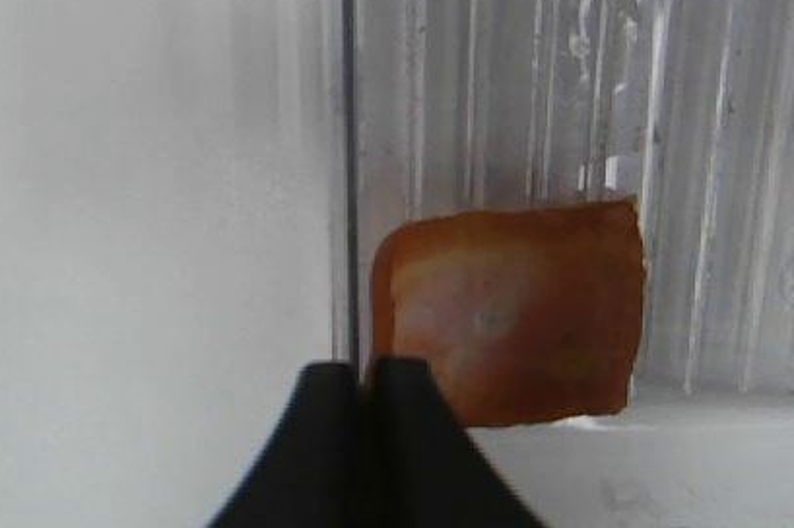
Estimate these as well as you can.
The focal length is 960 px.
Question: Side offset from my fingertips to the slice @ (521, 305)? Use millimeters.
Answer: 32 to the right

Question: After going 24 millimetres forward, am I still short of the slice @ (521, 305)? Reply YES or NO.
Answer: YES

